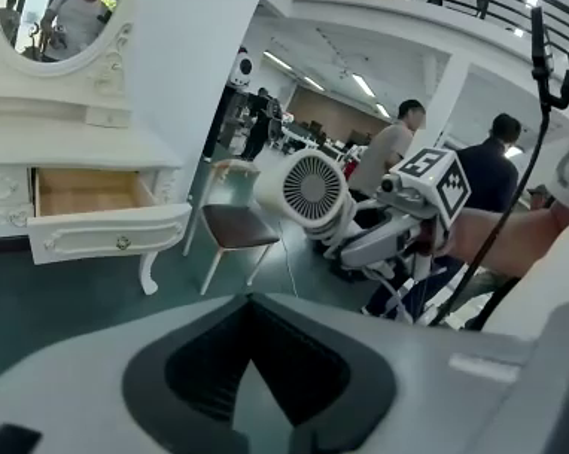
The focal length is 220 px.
Operator: The spot at pixel (414, 57) is how far from the camera? Tell me briefly.
Robot: Estimated at 2.47 m.
Operator: Is the spot at pixel (255, 87) located more distant from the camera compared to the spot at pixel (441, 119)?
Robot: yep
Operator: Tell me how far into the scene the spot at pixel (391, 43) sits, measured from the camera. Tell me briefly.
Robot: 2.25 m, roughly.
Operator: what depth is the spot at pixel (96, 165) at
Tell me briefly.
Robot: Close to 0.48 m.
Operator: Who is nearer to the camera, the spot at pixel (426, 82) or the spot at pixel (61, 107)? Tell me briefly.
Robot: Closer: the spot at pixel (61, 107)
Operator: Please compute the straight-line distance between the spot at pixel (96, 165) and the spot at pixel (61, 107). Answer in a sentence.
Robot: That's roughly 0.39 m.
